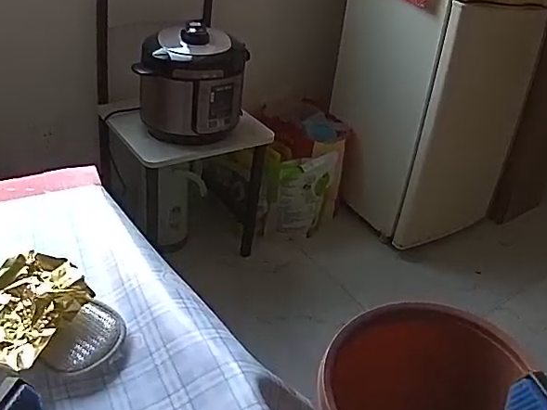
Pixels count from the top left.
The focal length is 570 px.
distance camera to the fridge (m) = 1.5
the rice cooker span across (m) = 0.3
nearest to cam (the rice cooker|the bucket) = bucket
